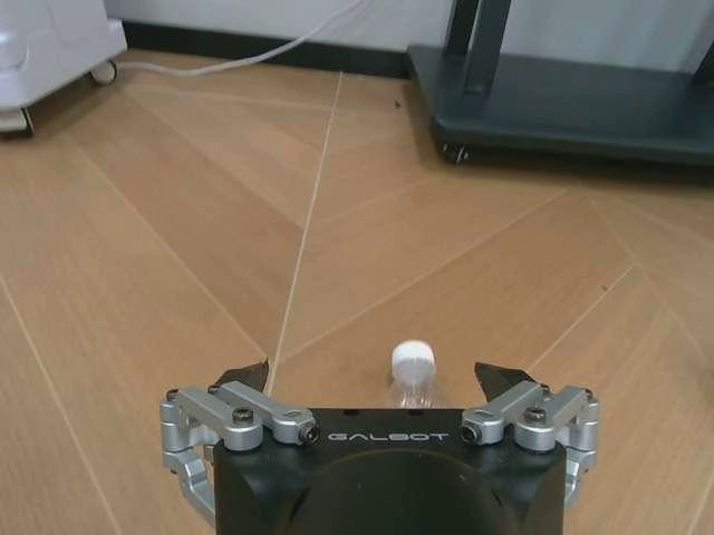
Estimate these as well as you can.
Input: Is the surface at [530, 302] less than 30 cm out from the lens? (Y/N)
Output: N
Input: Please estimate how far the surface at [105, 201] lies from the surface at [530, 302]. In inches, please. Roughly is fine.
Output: 20 in
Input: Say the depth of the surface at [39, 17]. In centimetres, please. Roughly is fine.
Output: 57 cm
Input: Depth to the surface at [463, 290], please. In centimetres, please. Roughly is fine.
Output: 46 cm
